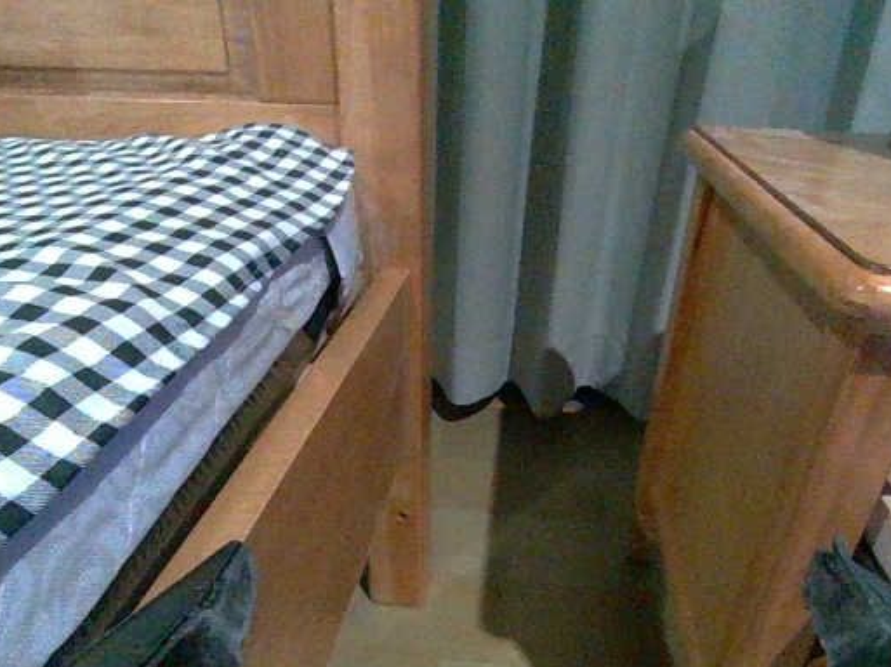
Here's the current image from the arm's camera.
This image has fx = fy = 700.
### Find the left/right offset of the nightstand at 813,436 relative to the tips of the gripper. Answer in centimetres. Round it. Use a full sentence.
The TCP must translate sideways to align with the nightstand at 813,436, by 17 centimetres right.

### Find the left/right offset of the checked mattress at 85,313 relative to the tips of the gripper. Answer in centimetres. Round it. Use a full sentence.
The TCP must translate sideways to align with the checked mattress at 85,313, by 14 centimetres left.

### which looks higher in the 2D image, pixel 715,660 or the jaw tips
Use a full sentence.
In the 2D image, the jaw tips appear higher than pixel 715,660.

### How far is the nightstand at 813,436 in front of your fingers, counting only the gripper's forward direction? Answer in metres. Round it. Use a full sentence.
The nightstand at 813,436 lies ahead of the gripper tips, along the gripper axis, by 0.23 metres.

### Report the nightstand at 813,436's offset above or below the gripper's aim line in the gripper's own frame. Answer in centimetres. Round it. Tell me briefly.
Move the gripper 11 centimetres down.

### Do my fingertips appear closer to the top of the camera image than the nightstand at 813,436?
No.

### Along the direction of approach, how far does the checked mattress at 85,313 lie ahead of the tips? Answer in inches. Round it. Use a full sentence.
The axial distance from the jaws to the checked mattress at 85,313 is 6 inches.

